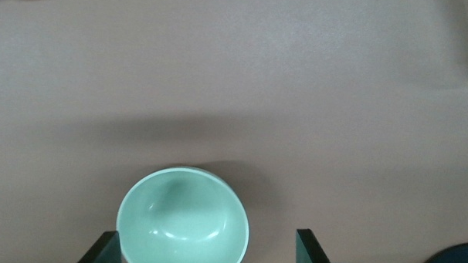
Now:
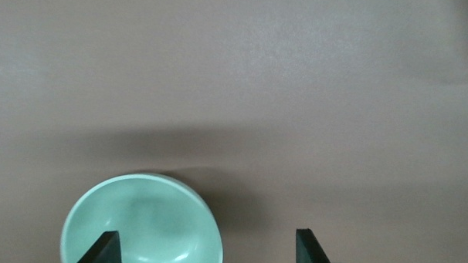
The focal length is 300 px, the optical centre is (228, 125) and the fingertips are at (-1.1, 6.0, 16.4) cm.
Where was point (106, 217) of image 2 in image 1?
[150, 202]
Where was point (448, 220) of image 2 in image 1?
[436, 203]
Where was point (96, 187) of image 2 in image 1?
[143, 180]
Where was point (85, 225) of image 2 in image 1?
[134, 209]
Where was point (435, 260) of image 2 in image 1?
[425, 236]
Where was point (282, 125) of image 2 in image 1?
[295, 121]
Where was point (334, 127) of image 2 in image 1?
[339, 124]
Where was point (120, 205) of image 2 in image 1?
[161, 192]
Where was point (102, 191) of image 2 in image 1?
[148, 181]
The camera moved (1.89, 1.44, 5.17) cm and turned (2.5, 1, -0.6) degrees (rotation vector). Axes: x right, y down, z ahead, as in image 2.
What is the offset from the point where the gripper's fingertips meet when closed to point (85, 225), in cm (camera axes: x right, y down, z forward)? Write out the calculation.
Same point in image 1: (134, 209)
Lens distortion: small
With the camera's turn undone = (134, 209) rotated by (-2.5, -1, 0.6) degrees = (126, 223)
Disparity in x = 126 − 85 = 41 px
Pixels from centre = 126 − 228 = -102 px
Depth = (focal length × move right − pixels from centre × move ahead) ÷ disparity = (300 × 1.89 − (-102) × 5.17) ÷ 41 = (567 − (-527.34)) ÷ 41 = 1094.34 ÷ 41 = 26.7 cm
Right of the camera ≈ -12.9 cm
Down from the camera ≈ 9.0 cm
Offset = (right, down, depth) − fingertips = (-12.9, 9.0, 26.7) − (-1.1, 6.0, 16.4) = (-11.8, 3.0, 10.3) cm
Would the fingertips close on that exact spot? no
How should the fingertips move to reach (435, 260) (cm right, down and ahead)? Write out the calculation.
Same point in image 1: (425, 236)
Lens distortion: small
With the camera's turn undone = (425, 236) rotated by (-2.5, -1, 0.6) degrees = (420, 252)
Disparity in x = 420 − 435 = -15 px
Pixels from centre = 420 − 228 = 192 px
Depth = (focal length × move right − pixels from centre × move ahead) ÷ disparity = (300 × 1.89 − 192 × 5.17) ÷ (-15) = (567 − 992.64) ÷ (-15) = -425.64 ÷ (-15) = 28.4 cm
Right of the camera ≈ 19.9 cm
Down from the camera ≈ 13.0 cm
Offset = (right, down, depth) − fingertips = (19.9, 13.0, 28.4) − (-1.1, 6.0, 16.4) = (21.0, 7.0, 12.0) cm
Would the fingertips close on that exact spot? no
